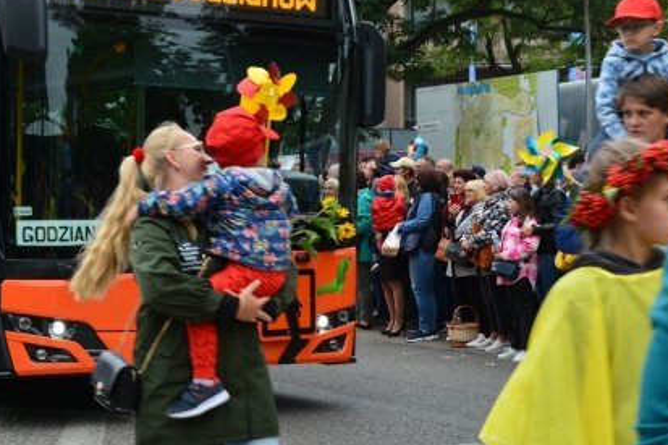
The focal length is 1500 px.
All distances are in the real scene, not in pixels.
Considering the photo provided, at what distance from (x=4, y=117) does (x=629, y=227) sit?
6.66 metres

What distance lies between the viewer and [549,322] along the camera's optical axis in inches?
121

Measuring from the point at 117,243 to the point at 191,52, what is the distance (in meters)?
4.67

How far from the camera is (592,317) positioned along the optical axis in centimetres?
303

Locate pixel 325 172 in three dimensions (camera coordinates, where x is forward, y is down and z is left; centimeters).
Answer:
(1028, -34, 6)

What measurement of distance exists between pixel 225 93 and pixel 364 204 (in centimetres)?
784

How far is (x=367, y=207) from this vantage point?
17366 millimetres

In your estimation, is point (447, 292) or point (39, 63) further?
point (447, 292)

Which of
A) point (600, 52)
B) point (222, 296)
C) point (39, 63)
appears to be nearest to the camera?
point (222, 296)

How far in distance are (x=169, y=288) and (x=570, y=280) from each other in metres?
1.91

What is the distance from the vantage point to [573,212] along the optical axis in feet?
11.2

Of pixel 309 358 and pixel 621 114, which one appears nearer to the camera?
pixel 621 114

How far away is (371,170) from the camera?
59.3ft

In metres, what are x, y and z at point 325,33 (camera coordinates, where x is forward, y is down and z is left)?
(10.37, -1.31, 0.06)

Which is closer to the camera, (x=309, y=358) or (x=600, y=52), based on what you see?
(x=309, y=358)

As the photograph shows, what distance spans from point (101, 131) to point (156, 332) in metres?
4.74

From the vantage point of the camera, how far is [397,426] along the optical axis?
31.9 ft

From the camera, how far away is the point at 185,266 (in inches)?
194

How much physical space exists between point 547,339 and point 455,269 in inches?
486

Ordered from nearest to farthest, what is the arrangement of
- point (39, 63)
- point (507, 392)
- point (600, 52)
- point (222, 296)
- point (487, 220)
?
point (507, 392) < point (222, 296) < point (39, 63) < point (487, 220) < point (600, 52)

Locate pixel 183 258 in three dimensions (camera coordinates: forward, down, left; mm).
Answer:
(4939, 117, 495)

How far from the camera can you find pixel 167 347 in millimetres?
4749

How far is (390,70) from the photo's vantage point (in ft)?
114
